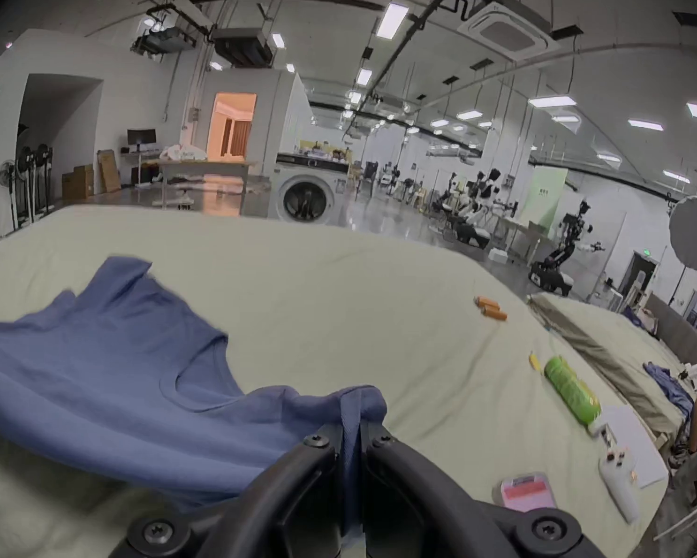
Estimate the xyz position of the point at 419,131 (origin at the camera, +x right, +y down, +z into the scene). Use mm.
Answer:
(2061, -4518, 7155)

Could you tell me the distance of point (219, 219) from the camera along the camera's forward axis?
876mm

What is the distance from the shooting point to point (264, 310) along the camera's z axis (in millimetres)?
427

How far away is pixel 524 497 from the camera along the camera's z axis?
0.576 feet

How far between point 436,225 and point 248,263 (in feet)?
19.240

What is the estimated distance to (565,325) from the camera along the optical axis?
1.095 metres

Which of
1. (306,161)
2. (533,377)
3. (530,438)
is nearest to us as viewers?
(530,438)

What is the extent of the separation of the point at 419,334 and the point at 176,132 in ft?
23.082

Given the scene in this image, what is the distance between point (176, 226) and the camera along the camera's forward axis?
2.394 feet

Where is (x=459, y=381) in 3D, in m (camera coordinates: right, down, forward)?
(0.167, 0.151, 0.357)

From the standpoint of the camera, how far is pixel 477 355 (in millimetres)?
429

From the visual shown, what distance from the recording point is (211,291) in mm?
445

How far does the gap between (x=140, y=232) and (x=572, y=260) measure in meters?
5.366

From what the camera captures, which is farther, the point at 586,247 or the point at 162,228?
the point at 586,247

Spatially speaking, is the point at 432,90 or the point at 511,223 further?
the point at 432,90

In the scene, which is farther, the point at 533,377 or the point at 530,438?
the point at 533,377

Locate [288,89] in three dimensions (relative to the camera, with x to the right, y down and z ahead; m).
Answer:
(-1.499, -4.682, 5.443)

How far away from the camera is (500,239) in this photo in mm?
5946

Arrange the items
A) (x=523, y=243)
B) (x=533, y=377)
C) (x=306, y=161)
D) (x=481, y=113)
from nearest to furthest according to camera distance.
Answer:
(x=533, y=377)
(x=306, y=161)
(x=523, y=243)
(x=481, y=113)

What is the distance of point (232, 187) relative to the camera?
5.309 meters

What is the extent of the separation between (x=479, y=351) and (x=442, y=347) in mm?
83

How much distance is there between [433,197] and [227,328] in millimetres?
8081

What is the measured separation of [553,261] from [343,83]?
7.768 meters
